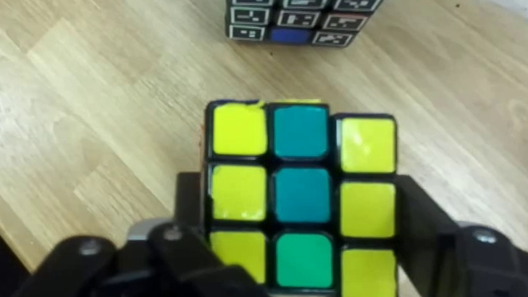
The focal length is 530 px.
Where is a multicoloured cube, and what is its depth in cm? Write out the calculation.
Pixel: (298, 170)
Edges: (299, 100), (299, 293)
Span in the image = 293 - 100 = 193 px
Real span ~ 5.6 cm
Distance from the camera = focal length * real span / span in the image = 530 * 5.6 / 193 = 15.4 cm
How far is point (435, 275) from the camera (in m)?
0.13
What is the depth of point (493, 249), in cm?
11.7
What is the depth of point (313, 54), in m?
0.23
